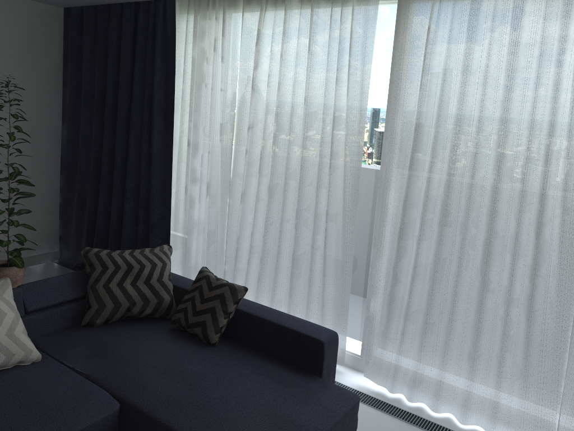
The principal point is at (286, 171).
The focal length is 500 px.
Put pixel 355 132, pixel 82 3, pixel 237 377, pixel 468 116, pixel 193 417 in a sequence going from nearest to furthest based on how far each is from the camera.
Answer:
1. pixel 193 417
2. pixel 237 377
3. pixel 468 116
4. pixel 355 132
5. pixel 82 3

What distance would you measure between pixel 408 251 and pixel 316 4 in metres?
1.73

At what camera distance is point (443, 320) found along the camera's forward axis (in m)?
2.95

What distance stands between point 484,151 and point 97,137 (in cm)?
346

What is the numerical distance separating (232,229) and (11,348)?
1761 mm

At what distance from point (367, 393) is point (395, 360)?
0.28m

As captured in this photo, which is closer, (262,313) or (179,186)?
(262,313)

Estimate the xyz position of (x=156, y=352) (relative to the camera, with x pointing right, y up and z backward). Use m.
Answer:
(-0.72, -1.00, -2.75)

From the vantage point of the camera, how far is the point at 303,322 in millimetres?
2903

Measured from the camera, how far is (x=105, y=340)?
9.38ft

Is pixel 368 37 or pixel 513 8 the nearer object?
pixel 513 8

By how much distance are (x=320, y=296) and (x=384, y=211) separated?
32.7 inches

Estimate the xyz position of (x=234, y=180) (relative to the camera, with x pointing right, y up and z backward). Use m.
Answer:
(-0.41, -0.07, -3.85)

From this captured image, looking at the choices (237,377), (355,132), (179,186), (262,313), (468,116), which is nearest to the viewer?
(237,377)

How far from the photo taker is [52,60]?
4.84m

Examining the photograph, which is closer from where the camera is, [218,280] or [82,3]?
[218,280]

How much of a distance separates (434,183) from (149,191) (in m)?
2.55

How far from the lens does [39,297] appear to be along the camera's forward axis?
2918 mm

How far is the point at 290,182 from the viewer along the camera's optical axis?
11.7 feet

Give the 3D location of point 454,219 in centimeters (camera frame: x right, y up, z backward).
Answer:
(98, -28, -288)

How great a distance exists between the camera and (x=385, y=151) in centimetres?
322

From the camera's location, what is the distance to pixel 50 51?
4807 millimetres

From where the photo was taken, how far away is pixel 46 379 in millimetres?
2443
